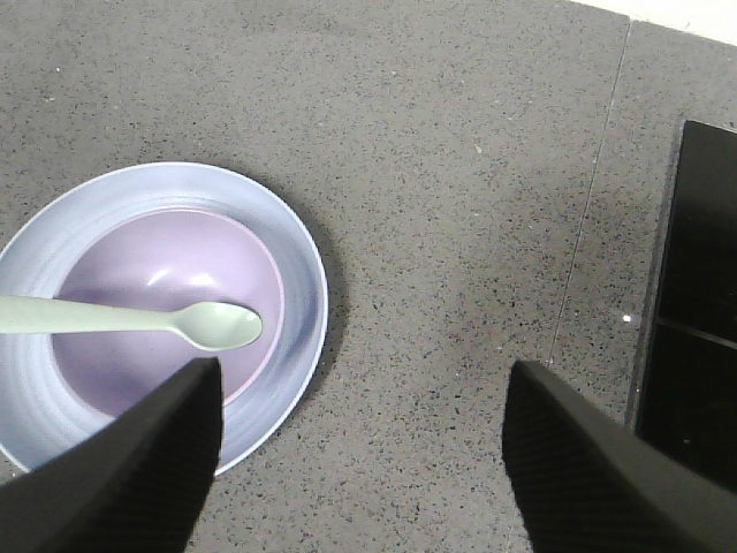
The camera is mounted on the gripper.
**If the purple bowl near (x=167, y=259) swapped spots with whatever lies at the centre of the frame, would the centre item head right or left?**
Left.

**Before grasping, the arm should get the purple bowl near (x=167, y=259) into the image centre. Should the camera yaw right or left?**
Left.

**To move the lavender bowl near (x=238, y=248) closer to the middle of the picture, which way would it have to go, left or right?**
Right.

**Sorting the image centre and the small spoon near (x=213, y=325) by x ascending, which comes first, the centre or the object?**
The object.

